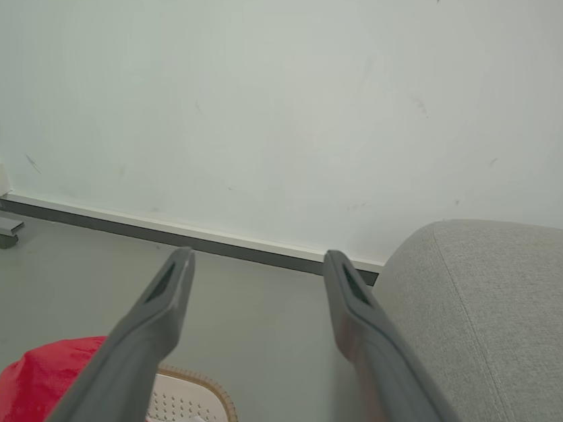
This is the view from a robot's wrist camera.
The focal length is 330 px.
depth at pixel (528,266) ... 34.4 centimeters
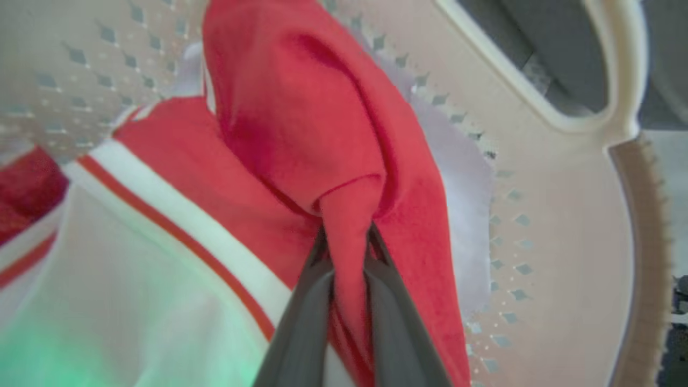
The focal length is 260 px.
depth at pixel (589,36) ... 18.6 centimeters
